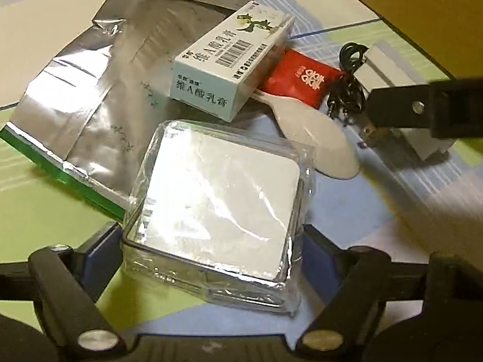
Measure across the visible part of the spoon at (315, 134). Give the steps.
True size ≈ 6.4 cm
Edge pixels: (278, 96), (354, 175)
Size in the image = sqrt((354 - 278)^2 + (175 - 96)^2) = 110 px
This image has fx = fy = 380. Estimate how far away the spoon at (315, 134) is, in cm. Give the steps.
Depth = focal length * true size / size in the image = 380 * 6.4 / 110 = 22.1 cm
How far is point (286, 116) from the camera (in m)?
0.214
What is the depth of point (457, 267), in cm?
7.8
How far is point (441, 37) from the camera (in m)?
0.268
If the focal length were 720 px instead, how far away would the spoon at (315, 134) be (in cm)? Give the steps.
Depth = focal length * true size / size in the image = 720 * 6.4 / 110 = 41.9 cm
